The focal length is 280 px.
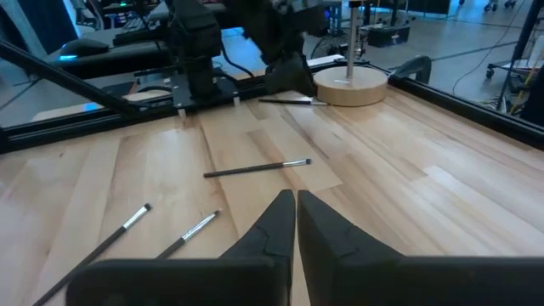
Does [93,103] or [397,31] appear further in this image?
[397,31]

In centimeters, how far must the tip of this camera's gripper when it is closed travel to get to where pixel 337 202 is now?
20.3

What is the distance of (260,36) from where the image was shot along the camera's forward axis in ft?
1.257

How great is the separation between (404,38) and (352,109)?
3.998 metres

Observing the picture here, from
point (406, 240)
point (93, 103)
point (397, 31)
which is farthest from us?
point (397, 31)

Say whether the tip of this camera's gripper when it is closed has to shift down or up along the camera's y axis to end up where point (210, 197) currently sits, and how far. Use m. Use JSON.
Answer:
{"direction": "down", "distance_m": 0.033}

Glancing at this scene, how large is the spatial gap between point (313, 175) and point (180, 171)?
0.177 metres

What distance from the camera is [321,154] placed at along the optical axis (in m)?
0.378

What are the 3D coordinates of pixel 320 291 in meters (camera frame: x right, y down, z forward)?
(0.014, 0.037, 0.074)

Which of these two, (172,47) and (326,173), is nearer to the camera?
(326,173)

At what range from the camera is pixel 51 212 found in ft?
1.063

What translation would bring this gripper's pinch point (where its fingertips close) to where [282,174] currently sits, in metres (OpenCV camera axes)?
(0.006, 0.008, 0.240)

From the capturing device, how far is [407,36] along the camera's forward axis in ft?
12.418

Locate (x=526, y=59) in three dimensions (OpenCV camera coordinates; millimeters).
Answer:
(2300, -848, 2453)

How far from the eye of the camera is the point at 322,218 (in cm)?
7.9

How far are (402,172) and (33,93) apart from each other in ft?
13.814

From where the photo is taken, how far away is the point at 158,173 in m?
0.372

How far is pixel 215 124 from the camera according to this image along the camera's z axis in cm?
47.9

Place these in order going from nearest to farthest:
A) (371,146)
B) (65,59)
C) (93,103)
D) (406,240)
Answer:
(406,240) → (371,146) → (93,103) → (65,59)

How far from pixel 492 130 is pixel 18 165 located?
2.323 feet

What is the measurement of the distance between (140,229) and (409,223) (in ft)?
0.896

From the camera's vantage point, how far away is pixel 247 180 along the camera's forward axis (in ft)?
1.127

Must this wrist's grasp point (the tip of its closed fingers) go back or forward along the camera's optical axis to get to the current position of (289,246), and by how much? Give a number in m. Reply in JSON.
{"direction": "back", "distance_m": 0.045}

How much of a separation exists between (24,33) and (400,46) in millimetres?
4920

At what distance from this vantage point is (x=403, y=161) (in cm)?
34.8

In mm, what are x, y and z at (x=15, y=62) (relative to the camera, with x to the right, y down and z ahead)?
(-378, -136, 409)

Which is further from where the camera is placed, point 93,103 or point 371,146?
point 93,103
